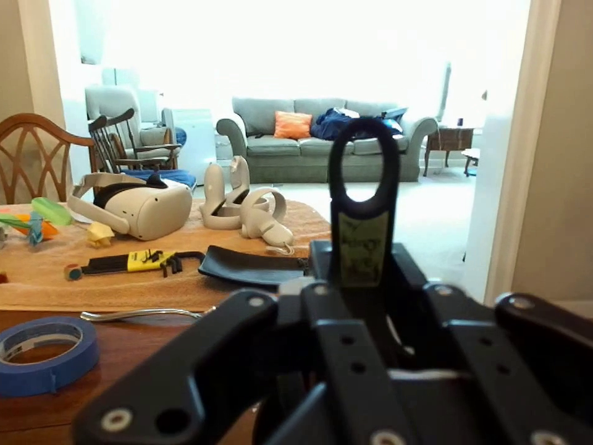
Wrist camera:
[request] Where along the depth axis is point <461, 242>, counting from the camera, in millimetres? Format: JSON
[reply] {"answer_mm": 3164}
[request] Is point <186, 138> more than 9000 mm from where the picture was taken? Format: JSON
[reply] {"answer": false}
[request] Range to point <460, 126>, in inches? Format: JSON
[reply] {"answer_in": 199.7}
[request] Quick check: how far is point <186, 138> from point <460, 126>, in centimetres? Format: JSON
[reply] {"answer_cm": 296.2}
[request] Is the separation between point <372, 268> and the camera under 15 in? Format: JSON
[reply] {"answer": true}
